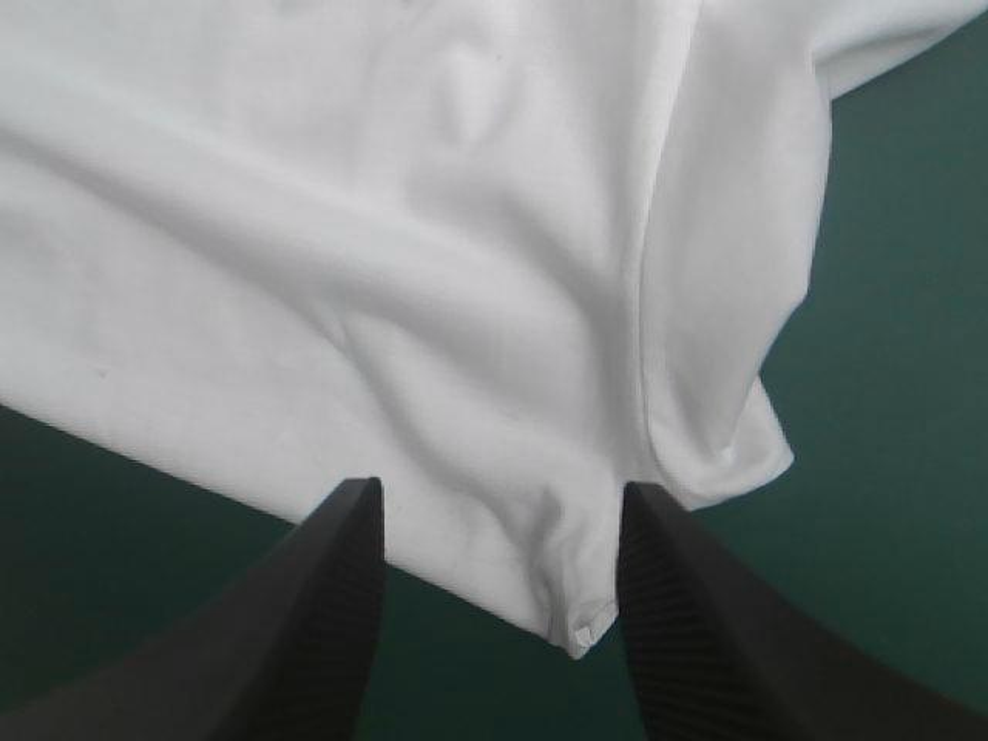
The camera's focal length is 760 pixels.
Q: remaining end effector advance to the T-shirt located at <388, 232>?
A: 0.135 m
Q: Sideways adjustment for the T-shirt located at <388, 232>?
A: left 0.035 m
